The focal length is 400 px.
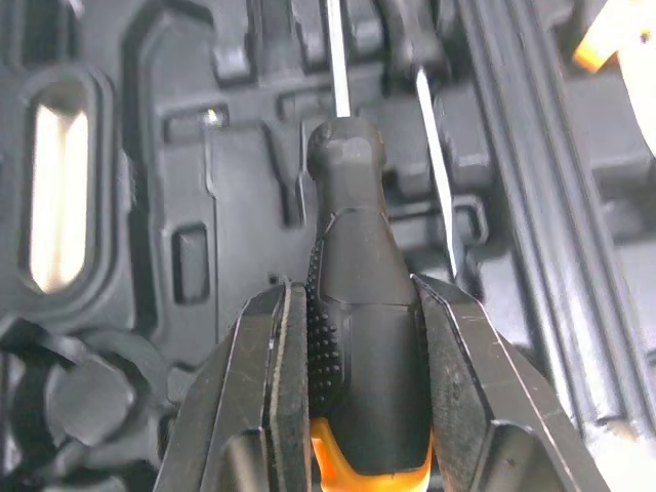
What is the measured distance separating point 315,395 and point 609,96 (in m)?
0.134

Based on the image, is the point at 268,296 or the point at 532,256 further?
the point at 532,256

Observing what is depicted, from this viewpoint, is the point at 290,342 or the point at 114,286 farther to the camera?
the point at 114,286

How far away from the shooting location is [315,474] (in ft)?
0.238

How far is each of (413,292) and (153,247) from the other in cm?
10.9

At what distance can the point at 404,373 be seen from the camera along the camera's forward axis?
2.99 inches

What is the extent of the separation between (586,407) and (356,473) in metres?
0.079

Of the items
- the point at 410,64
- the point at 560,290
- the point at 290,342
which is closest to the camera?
the point at 290,342

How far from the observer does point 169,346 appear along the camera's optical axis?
144 mm

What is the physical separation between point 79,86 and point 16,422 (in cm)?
12.6

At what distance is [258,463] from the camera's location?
5.3 cm

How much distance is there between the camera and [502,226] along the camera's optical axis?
0.131m

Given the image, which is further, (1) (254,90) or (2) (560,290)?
(1) (254,90)

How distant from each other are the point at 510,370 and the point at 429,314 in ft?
0.068

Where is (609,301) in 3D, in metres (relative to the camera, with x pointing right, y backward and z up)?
(0.082, -0.117, -0.016)

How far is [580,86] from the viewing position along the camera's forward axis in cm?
13.2

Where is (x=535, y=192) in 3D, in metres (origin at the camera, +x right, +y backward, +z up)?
(0.065, -0.126, 0.017)

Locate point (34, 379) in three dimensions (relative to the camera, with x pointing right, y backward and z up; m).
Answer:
(-0.104, -0.141, -0.047)

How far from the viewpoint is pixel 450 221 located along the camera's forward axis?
135mm

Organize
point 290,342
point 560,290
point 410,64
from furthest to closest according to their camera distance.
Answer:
point 410,64 > point 560,290 > point 290,342

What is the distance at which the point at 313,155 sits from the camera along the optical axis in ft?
0.321

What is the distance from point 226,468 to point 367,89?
0.460ft

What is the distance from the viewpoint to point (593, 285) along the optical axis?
118 mm
